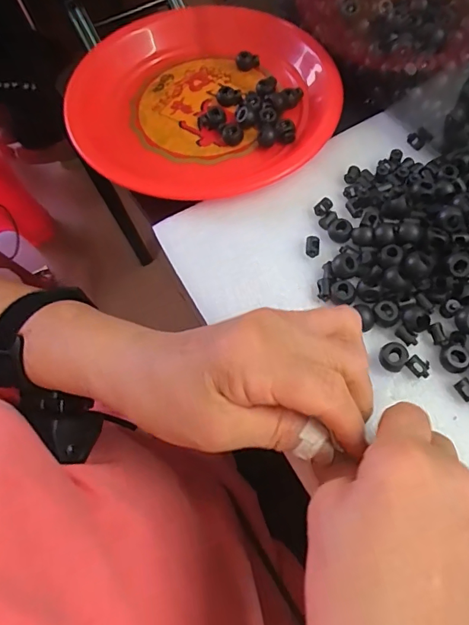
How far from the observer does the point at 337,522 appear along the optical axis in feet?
0.615

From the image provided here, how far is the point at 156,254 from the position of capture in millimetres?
1172

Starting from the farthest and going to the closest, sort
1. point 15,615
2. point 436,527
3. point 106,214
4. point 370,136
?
point 106,214, point 370,136, point 15,615, point 436,527

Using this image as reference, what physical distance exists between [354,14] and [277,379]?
1.015 ft

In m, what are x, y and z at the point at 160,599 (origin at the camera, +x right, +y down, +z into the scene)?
(-0.036, 0.148, 0.264)

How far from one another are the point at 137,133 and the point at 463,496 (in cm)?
35.3

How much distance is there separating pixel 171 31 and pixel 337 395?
384mm

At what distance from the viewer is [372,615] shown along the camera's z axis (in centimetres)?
16.6

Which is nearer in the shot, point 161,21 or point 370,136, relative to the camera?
point 370,136

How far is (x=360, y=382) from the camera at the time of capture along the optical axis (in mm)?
231

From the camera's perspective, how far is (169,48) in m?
0.413

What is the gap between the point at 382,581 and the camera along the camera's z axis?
16.8 cm

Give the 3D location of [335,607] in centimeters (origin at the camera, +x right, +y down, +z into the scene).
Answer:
(3.7, 10.3, 17.1)

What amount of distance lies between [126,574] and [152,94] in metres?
0.360

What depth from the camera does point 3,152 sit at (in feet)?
3.902

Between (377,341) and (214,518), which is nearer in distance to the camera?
(377,341)

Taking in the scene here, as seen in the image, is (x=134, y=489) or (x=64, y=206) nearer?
(x=134, y=489)

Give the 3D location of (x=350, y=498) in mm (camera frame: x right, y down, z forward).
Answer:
(47, 74, 188)

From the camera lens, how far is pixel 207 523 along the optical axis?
35.0cm

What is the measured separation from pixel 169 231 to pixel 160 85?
0.545ft

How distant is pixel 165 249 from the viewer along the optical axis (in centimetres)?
32.7

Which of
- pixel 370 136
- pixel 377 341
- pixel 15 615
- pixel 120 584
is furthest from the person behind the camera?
pixel 370 136

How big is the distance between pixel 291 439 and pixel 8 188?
1.073 m
